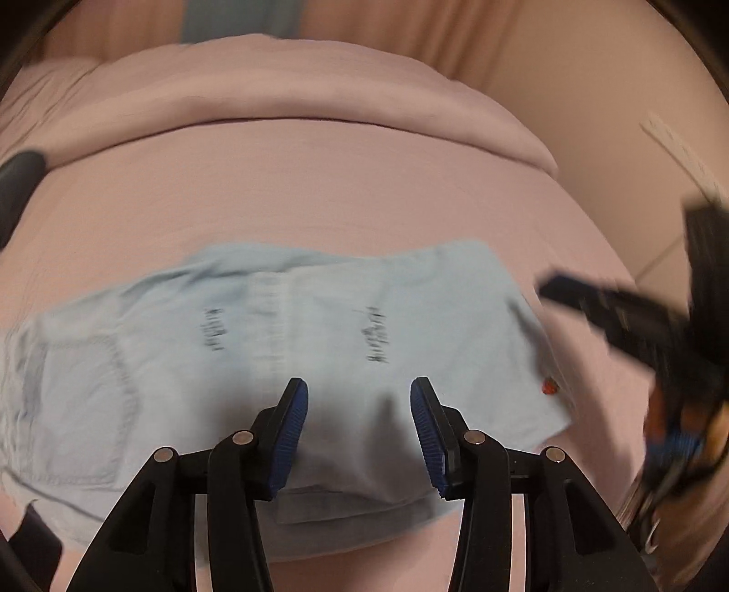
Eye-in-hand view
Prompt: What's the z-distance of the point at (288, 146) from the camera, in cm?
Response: About 30 centimetres.

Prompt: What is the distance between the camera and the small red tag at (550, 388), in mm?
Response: 187 millimetres from the camera.

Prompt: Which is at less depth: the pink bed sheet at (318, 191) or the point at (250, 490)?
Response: It's the point at (250, 490).

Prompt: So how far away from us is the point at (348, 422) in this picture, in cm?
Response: 14 centimetres.

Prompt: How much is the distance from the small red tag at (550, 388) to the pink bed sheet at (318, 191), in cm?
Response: Around 28 centimetres.

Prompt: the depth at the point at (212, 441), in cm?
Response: About 12 centimetres from the camera.

